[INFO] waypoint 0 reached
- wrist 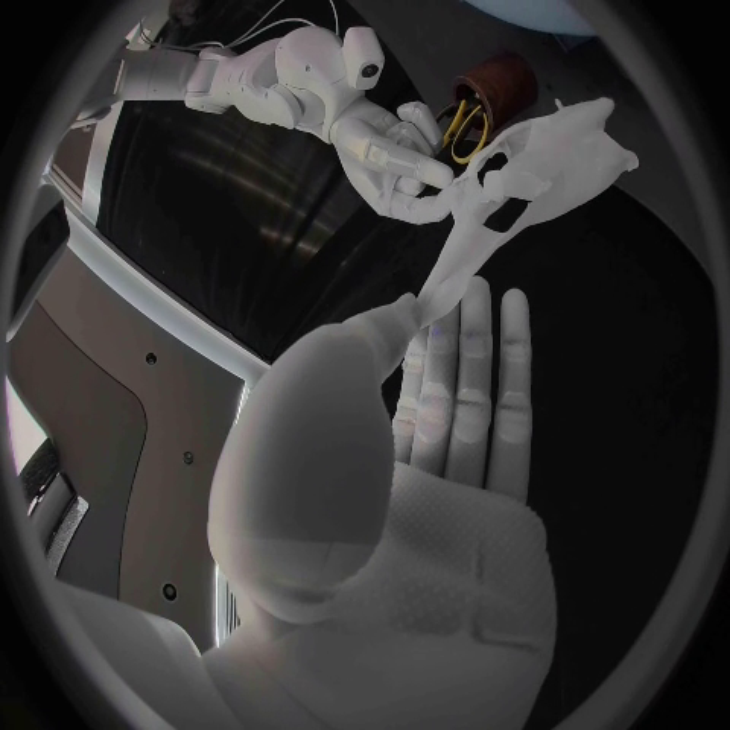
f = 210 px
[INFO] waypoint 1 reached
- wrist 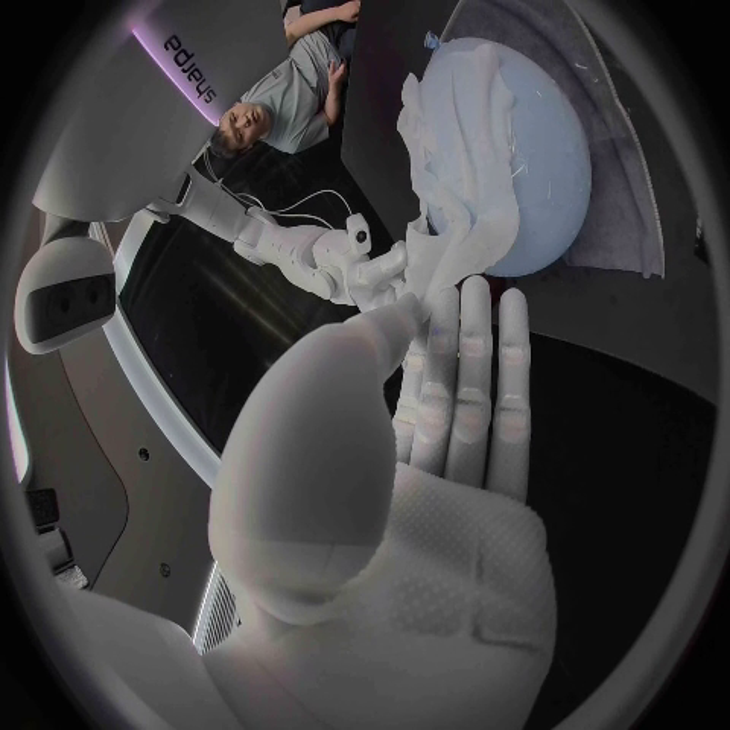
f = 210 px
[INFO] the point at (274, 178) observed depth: 977 millimeters
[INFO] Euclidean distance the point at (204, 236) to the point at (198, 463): 1123 millimeters
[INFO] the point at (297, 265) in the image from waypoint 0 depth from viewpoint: 1131 millimeters
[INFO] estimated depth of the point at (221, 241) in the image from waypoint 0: 932 millimeters
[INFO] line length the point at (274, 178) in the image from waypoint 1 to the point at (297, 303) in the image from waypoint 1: 647 millimeters
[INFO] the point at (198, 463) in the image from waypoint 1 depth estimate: 993 millimeters
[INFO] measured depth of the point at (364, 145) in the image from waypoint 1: 446 millimeters
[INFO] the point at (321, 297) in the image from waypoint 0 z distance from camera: 1244 millimeters
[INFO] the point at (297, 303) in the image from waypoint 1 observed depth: 1123 millimeters
